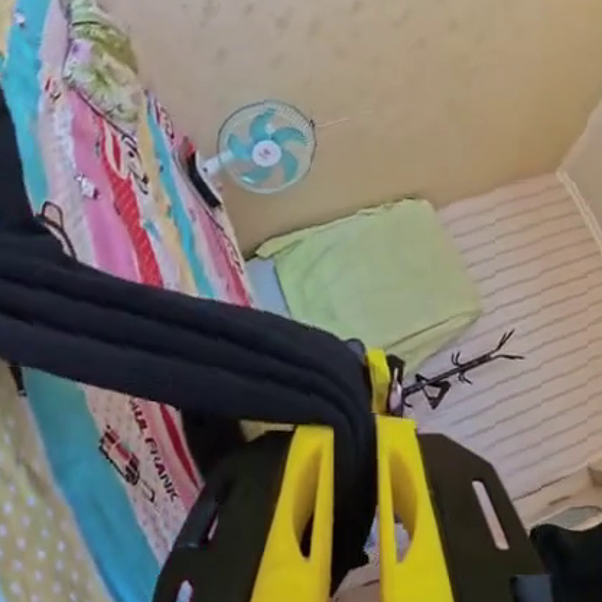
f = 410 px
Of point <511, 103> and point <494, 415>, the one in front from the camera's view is point <511, 103>.
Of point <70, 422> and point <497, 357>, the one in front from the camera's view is point <70, 422>.
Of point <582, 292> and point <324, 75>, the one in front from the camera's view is point <324, 75>.
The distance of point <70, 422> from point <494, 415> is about 7 feet.
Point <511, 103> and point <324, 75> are 3 feet apart.
